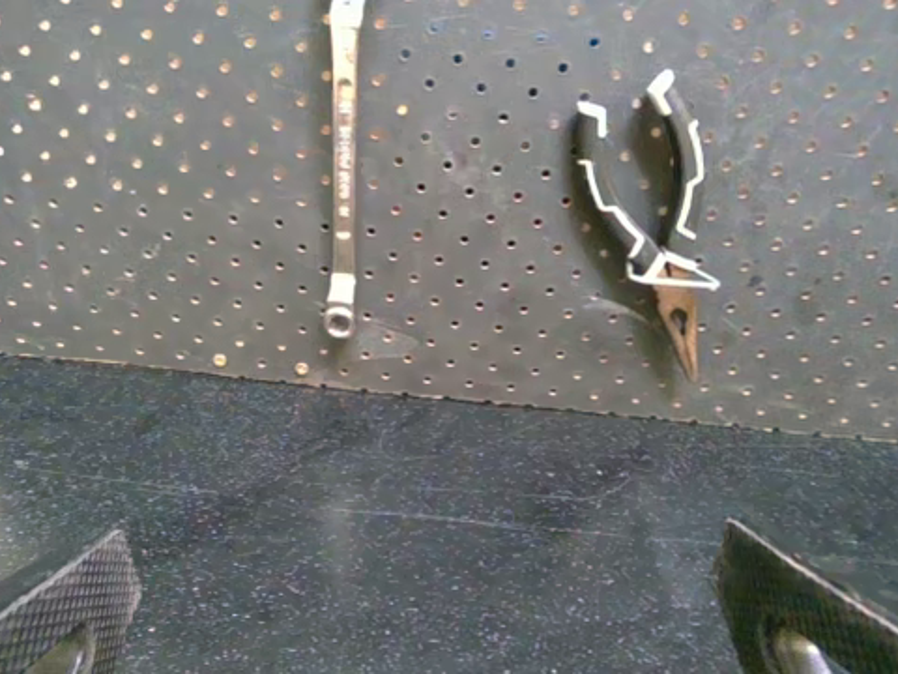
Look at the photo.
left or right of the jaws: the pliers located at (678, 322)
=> Right
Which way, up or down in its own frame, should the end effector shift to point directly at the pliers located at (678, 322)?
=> Down
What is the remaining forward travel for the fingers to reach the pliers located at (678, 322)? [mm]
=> 240 mm
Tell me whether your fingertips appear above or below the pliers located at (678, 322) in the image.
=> Below
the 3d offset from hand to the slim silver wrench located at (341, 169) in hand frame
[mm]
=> Left 53 mm, up 11 mm, forward 251 mm
